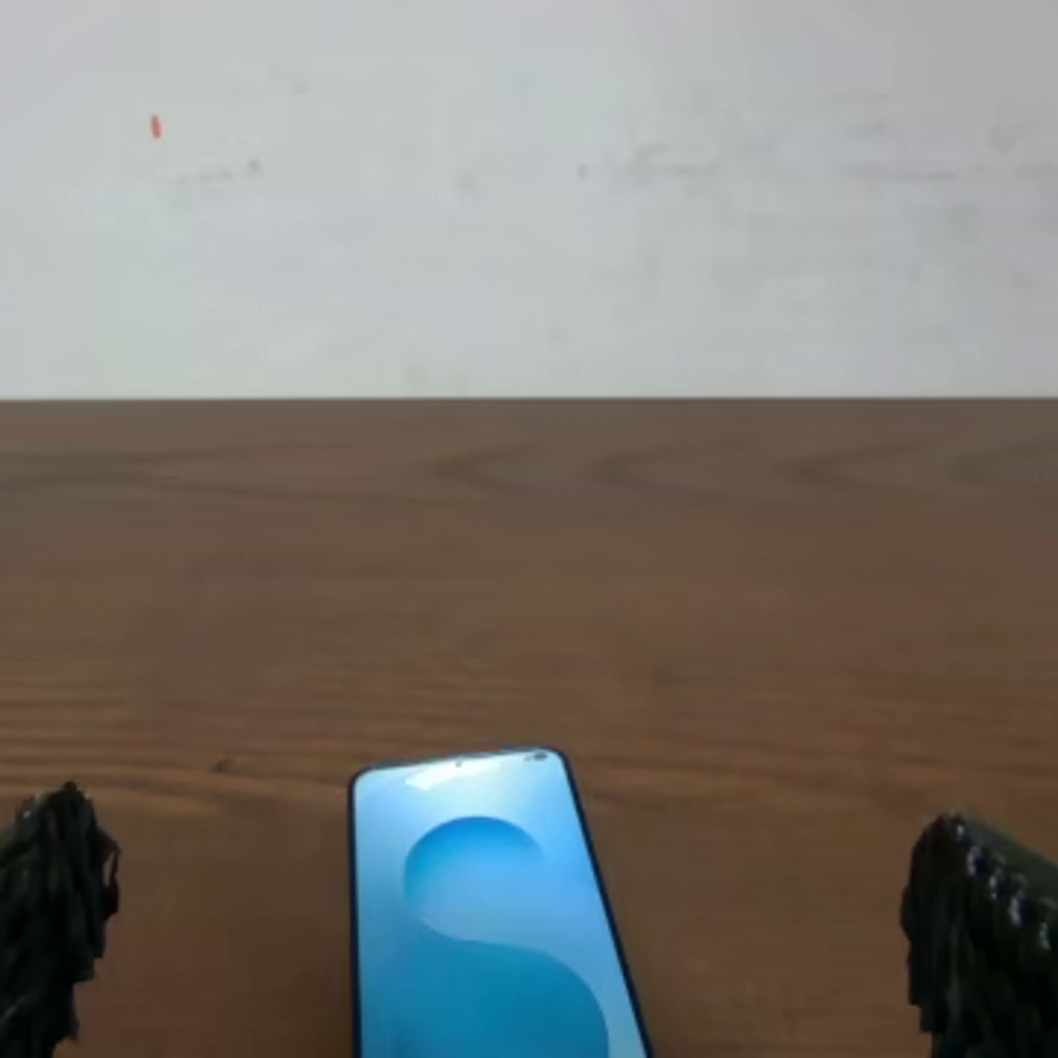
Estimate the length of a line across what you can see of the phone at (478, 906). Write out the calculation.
True size ≈ 7.4 cm
Opposite edges: (355, 910), (607, 902)
Size in pixels = √((607 − 355)² + (910 − 902)²) = 252 px
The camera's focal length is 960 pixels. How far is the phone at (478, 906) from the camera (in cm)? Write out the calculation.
Distance = focal length × true size / size in pixels = 960 × 7.4 / 252 = 28.2 cm
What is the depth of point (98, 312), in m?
0.595
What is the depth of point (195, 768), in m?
0.337
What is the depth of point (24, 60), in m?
0.525
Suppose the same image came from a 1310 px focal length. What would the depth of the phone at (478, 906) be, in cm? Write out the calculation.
Distance = focal length × true size / size in pixels = 1310 × 7.4 / 252 = 38.5 cm
